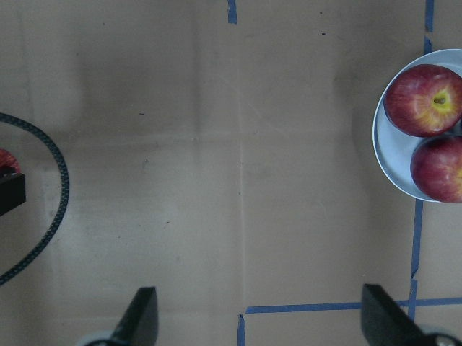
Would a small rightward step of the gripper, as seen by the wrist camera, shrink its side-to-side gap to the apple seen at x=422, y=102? yes
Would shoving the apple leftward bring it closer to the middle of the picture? yes
